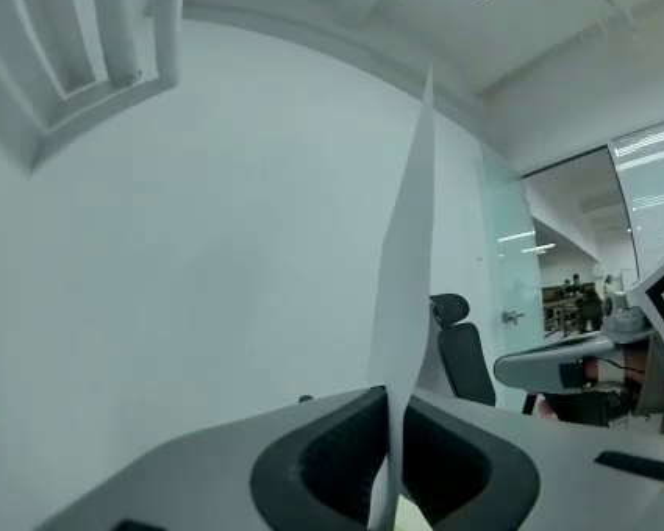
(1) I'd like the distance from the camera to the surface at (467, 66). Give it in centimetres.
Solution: I'd say 188.5 cm.
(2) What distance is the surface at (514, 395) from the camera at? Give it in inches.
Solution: Depth: 54.1 in.
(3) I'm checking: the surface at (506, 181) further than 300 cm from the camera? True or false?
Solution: false
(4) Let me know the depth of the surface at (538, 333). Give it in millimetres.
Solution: 1743 mm or so.
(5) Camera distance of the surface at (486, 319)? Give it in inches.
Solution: 55.7 in, roughly.
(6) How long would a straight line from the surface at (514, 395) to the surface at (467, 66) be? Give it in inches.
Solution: Roughly 132.6 in in a straight line.
